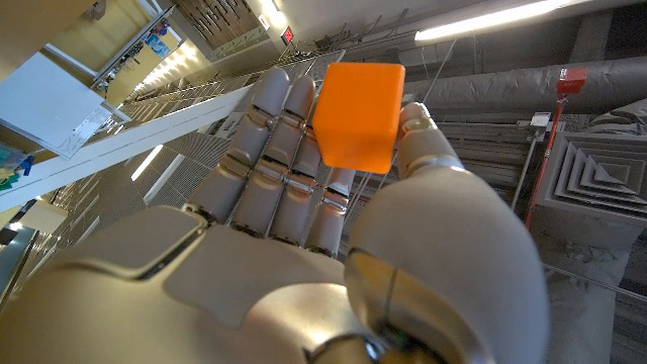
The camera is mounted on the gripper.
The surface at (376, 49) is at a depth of 168.1 in.
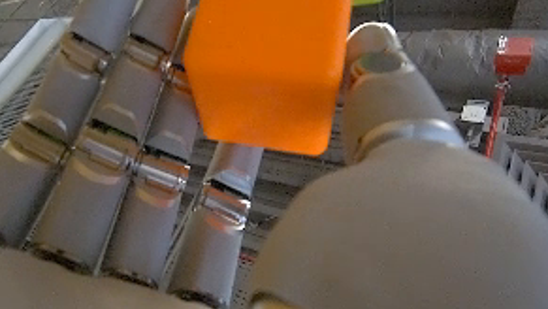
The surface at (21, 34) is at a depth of 143.7 in.
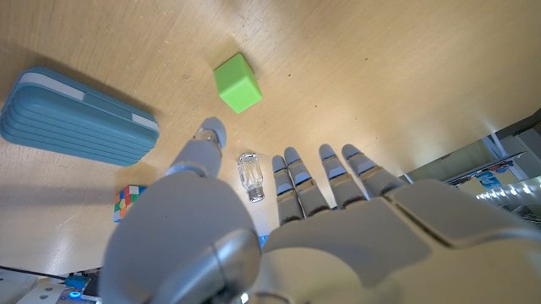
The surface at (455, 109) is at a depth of 22.7 in.
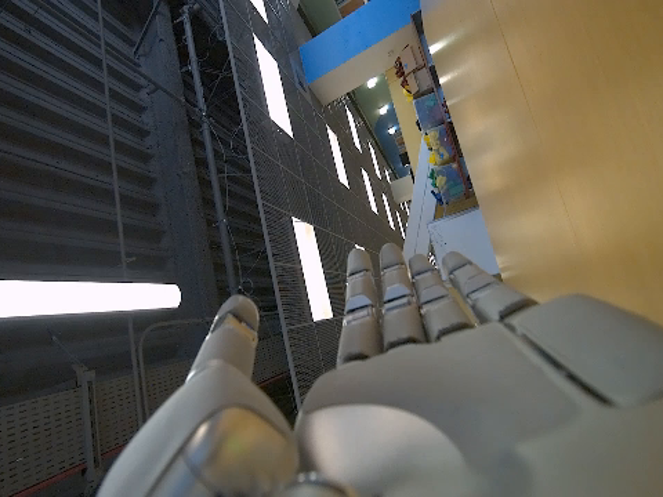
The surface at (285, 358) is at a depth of 116.9 in.
